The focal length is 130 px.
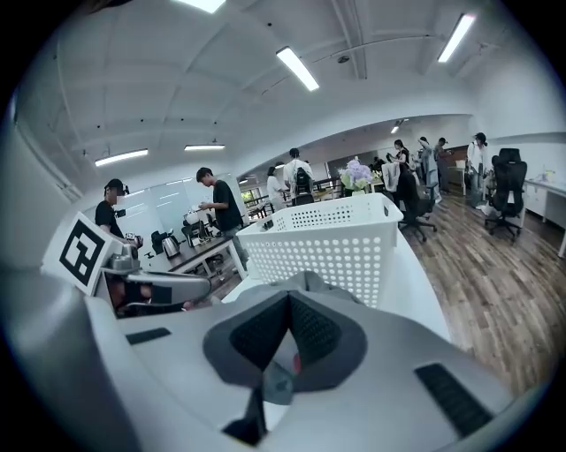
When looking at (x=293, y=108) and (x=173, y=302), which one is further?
(x=293, y=108)

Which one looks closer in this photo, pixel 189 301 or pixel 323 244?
pixel 189 301

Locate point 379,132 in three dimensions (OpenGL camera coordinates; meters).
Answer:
(2.818, 2.833, -3.106)

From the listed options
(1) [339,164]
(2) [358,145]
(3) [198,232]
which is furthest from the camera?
(1) [339,164]

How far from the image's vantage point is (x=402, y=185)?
1.276m

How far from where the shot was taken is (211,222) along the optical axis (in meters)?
2.553

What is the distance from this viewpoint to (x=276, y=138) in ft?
12.509

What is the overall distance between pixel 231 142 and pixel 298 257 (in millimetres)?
5630

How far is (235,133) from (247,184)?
6.794 ft

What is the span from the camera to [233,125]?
3761 millimetres

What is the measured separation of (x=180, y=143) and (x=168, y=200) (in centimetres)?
187.7

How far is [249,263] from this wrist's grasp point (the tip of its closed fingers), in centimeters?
40.3

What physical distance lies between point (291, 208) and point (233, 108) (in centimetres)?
433.0

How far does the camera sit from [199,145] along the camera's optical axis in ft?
9.808

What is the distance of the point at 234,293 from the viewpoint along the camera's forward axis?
42.0 cm

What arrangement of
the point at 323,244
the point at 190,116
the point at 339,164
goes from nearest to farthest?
1. the point at 323,244
2. the point at 190,116
3. the point at 339,164

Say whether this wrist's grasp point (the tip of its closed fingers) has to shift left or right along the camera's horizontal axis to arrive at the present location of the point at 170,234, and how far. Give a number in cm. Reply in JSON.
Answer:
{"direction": "left", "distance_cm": 124.1}

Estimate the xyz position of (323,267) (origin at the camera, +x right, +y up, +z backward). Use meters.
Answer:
(0.067, -0.080, -0.241)

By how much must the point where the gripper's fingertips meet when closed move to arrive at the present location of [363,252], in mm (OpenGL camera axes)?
(128, 9, -86)

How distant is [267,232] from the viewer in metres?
0.268

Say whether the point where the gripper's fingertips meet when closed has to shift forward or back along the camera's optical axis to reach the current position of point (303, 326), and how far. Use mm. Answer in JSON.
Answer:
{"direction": "back", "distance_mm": 26}

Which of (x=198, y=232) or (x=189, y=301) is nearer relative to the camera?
(x=189, y=301)

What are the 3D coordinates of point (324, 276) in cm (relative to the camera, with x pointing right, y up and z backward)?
(7.2, -10.1, -24.8)

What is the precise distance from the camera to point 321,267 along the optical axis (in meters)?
0.241

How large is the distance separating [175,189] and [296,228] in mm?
4737

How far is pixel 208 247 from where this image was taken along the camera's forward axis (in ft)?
3.710

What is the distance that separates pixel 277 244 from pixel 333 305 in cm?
20.5
